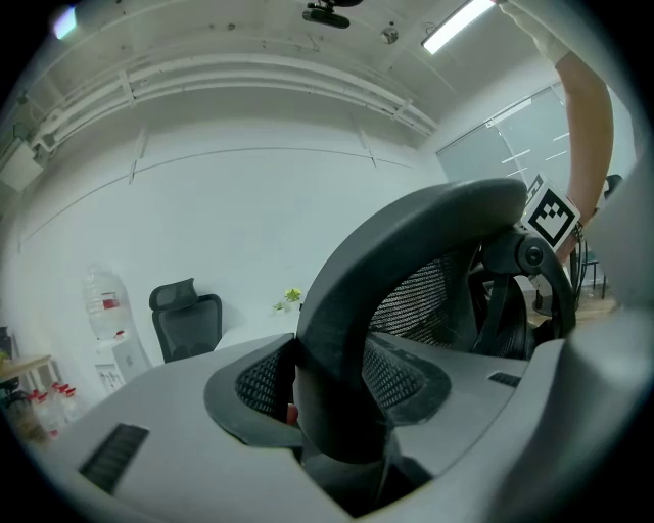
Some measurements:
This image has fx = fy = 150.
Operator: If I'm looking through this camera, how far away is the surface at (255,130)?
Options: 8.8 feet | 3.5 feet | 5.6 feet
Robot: 5.6 feet
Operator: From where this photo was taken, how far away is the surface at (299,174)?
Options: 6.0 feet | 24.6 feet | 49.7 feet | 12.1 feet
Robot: 6.0 feet
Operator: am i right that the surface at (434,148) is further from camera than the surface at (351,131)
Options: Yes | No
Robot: Yes
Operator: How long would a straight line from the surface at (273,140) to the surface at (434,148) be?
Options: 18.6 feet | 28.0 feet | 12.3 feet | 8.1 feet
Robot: 12.3 feet
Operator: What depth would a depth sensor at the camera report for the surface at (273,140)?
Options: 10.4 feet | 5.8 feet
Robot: 5.8 feet
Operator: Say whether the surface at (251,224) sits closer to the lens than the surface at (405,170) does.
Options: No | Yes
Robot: Yes
